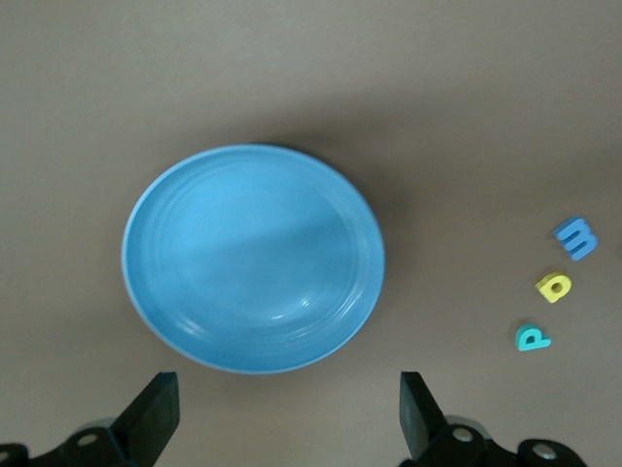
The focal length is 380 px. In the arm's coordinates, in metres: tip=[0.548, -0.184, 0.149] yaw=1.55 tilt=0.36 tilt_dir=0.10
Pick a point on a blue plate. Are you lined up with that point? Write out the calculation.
Blue plate: at (254, 253)
Going straight down, the gripper lands at: (291, 236)
Gap right in the image ≈ -0.031 m
Gap up in the image ≈ -0.013 m
Image right, in the arm's axes = (cos(yaw), sin(yaw)) = (cos(1.55), sin(1.55)) = (0.021, 1.000)
Image up, in the arm's axes = (-sin(yaw), cos(yaw)) = (-1.000, 0.021)
Move = gap right × image right + gap up × image up = -0.031 × (0.021, 1.000) + (-0.013) × (-1.000, 0.021) = (0.012, -0.031) m
Goal = tip + move = (0.548, -0.184) + (0.012, -0.031) = (0.560, -0.215) m
Length of the move = √(0.012² + (-0.031)²) = 0.033 m
Lined up (within 0.02 m)? 0.033 ≥ 0.02, so no
